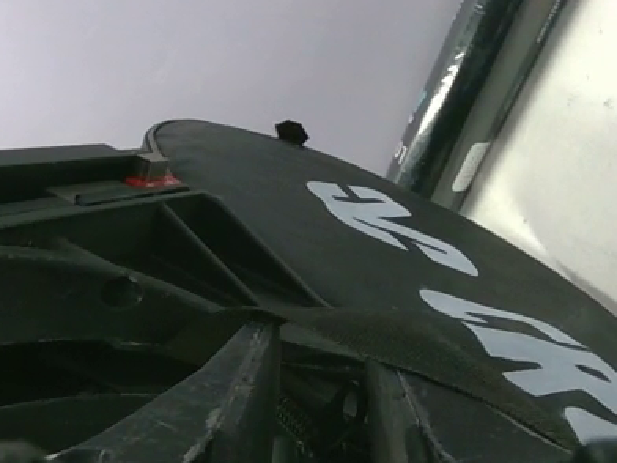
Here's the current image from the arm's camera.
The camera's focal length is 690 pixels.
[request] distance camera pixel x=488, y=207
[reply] 52.0 centimetres
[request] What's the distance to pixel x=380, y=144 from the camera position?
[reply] 69.3 centimetres
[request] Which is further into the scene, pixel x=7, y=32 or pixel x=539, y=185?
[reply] pixel x=7, y=32
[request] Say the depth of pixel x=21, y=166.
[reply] 17.1 centimetres
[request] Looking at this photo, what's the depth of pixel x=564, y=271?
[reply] 41.1 centimetres
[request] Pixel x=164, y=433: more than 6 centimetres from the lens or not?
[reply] yes
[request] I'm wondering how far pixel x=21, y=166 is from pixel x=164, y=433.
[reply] 11.2 centimetres
